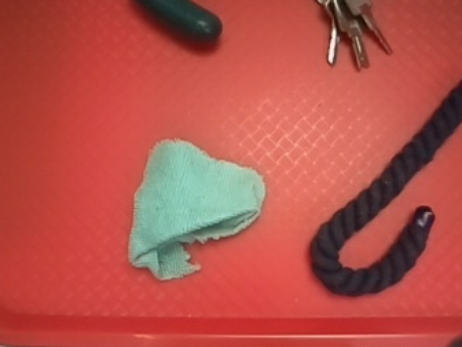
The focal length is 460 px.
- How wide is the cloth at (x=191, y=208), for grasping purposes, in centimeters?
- around 6.7 cm
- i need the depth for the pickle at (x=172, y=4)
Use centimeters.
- around 29.6 cm
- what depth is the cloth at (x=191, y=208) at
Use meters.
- around 0.284 m
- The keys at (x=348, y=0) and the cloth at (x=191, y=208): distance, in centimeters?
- around 18.1 cm
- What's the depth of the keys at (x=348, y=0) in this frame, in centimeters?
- around 31.1 cm
